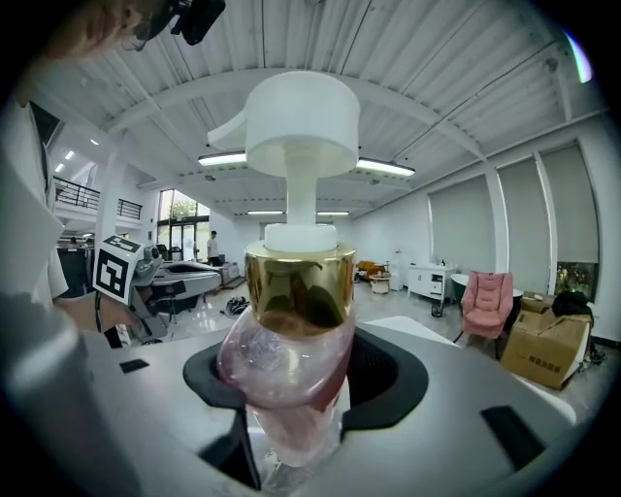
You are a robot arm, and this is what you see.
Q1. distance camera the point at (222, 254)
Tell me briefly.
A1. Approximately 5.56 meters.

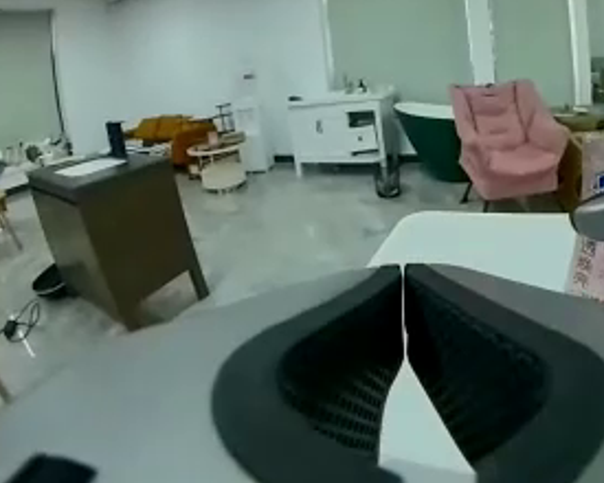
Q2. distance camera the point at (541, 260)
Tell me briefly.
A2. Approximately 0.79 meters.

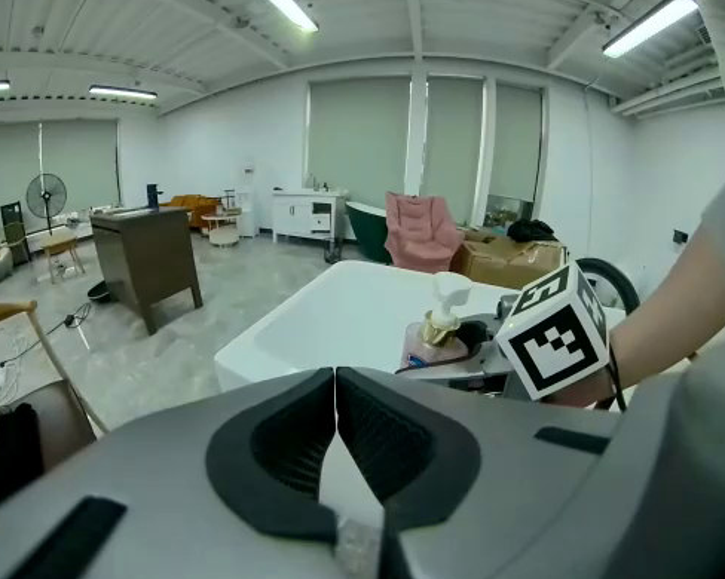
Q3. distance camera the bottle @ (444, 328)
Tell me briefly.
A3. Approximately 0.23 meters.

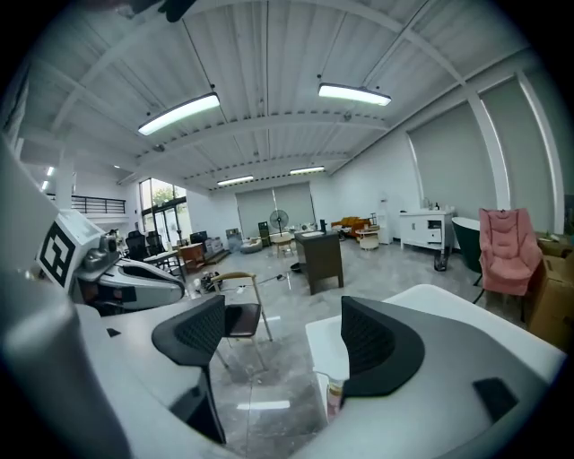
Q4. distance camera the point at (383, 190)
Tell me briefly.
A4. Approximately 3.11 meters.

